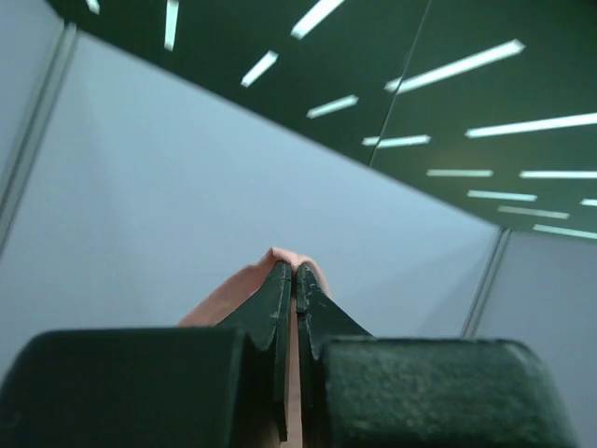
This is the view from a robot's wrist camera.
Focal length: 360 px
In this photo, of the point at 11,333 and the point at 341,287, the one closer to the camera is the point at 11,333.
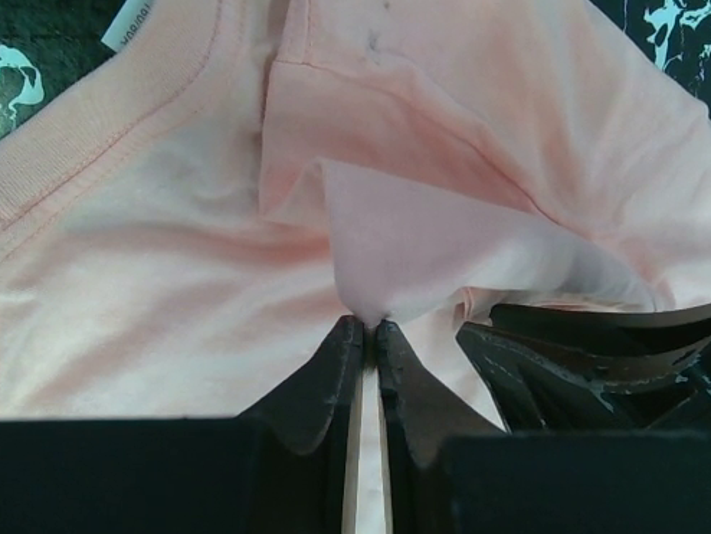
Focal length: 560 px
In this photo, of the point at 350,12 and the point at 231,346, the one closer to the camera is the point at 350,12.
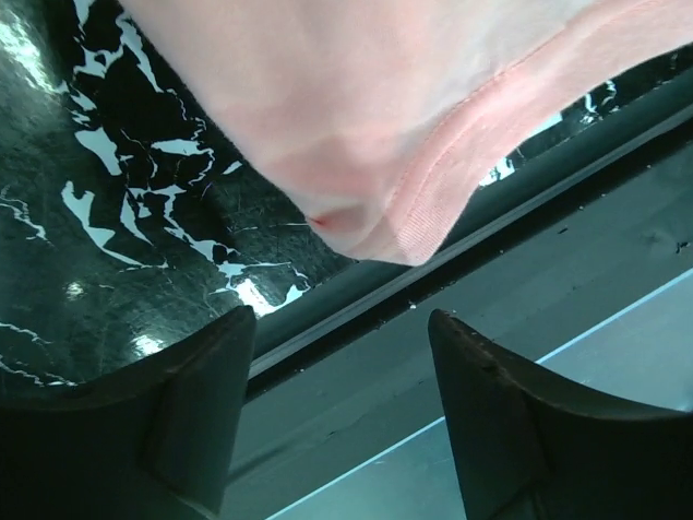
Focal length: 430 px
In this photo, of the point at 678,237 and the point at 152,40, the one closer to the camera is the point at 152,40.
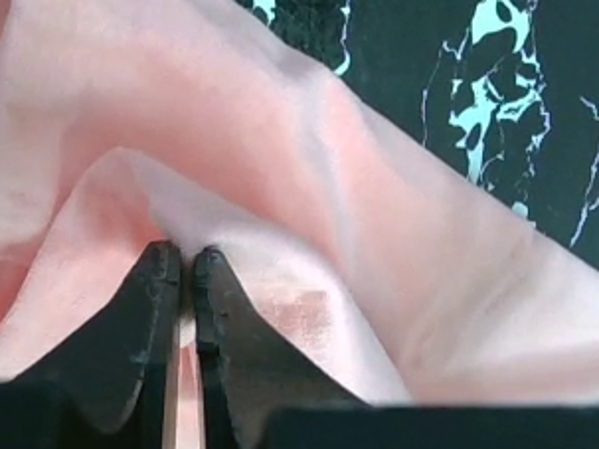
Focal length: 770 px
In this photo, of the point at 137,182 and the point at 404,64, the one closer to the camera is the point at 137,182.
